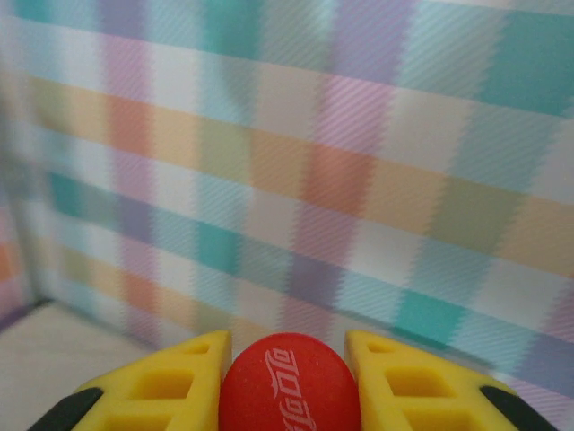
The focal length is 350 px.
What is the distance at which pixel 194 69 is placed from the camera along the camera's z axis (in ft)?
1.615

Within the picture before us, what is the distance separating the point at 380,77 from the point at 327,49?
0.072 meters

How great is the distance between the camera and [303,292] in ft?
1.887

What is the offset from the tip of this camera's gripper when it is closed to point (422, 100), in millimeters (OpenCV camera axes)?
(160, -170, 312)

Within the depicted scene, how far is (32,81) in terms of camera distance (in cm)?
60.7

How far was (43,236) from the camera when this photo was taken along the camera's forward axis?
77.7 cm

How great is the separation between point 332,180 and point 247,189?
0.439 feet

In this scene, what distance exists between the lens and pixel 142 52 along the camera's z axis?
51.1 cm

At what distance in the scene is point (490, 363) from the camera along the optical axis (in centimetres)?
50.5

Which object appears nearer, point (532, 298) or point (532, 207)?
point (532, 207)

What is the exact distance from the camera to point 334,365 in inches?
3.24

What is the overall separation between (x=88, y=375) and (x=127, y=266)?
8.79 inches

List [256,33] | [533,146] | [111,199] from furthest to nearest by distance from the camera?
[111,199] > [256,33] > [533,146]

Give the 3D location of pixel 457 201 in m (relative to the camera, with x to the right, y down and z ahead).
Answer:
(0.217, -0.019, 0.434)

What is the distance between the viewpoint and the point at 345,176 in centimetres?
47.3

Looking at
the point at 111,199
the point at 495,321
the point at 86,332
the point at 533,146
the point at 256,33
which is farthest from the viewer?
the point at 86,332

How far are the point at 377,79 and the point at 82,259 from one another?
69.1 cm

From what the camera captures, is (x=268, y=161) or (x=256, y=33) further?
(x=268, y=161)

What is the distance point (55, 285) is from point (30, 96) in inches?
17.43

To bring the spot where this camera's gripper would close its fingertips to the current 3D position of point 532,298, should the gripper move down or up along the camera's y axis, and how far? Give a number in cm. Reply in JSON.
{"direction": "down", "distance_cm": 7.0}

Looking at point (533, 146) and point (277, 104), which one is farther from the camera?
point (277, 104)

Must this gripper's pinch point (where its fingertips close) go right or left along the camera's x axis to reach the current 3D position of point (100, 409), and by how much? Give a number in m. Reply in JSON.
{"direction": "left", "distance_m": 0.032}

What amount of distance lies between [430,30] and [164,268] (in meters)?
0.571

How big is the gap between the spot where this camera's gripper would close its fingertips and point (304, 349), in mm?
11

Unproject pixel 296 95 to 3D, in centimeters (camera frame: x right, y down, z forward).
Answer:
(1.8, -15.6, 45.5)

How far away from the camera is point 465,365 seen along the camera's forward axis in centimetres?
52.1

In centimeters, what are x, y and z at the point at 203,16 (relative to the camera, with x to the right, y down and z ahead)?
(-10.5, -26.3, 46.0)
